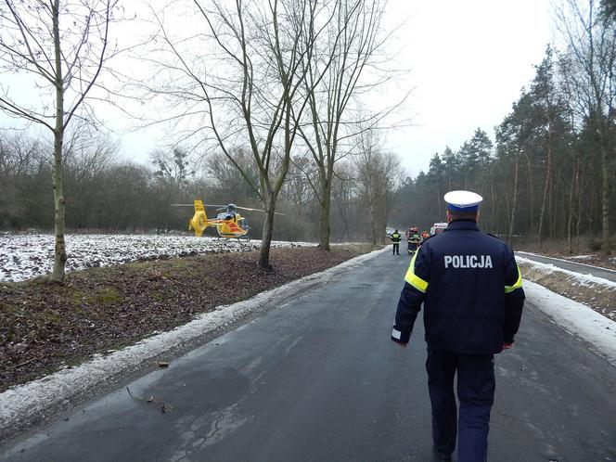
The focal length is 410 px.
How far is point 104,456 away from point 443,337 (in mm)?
2832

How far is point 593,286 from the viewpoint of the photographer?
37.6 ft

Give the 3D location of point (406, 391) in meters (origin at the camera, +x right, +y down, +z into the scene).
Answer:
(1.10, 1.79, 4.55)

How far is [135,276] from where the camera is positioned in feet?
33.7

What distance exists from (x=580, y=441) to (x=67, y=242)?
1719cm

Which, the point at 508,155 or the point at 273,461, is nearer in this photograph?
the point at 273,461

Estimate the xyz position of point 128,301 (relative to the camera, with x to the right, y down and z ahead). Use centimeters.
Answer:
(-381, 151, 867)

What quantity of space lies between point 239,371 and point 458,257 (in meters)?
3.36

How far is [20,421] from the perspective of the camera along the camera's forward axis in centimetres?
383

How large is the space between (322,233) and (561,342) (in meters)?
20.3

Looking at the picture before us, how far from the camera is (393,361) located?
560cm

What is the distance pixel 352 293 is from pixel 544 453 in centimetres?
838

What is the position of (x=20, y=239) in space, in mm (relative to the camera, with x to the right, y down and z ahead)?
(-11032, 339, 15711)

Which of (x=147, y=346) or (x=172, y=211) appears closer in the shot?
(x=147, y=346)

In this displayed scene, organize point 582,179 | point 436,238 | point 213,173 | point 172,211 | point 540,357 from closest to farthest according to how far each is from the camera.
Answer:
point 436,238
point 540,357
point 582,179
point 172,211
point 213,173

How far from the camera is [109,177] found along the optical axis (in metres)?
38.3

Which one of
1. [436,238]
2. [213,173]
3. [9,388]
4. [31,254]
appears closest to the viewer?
[436,238]

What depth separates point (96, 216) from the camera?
117 ft

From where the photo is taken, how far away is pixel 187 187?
54688 mm

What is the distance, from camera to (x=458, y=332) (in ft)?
9.84

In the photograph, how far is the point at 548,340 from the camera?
6.86 meters

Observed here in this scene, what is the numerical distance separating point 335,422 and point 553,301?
8.98 metres

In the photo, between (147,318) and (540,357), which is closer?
(540,357)
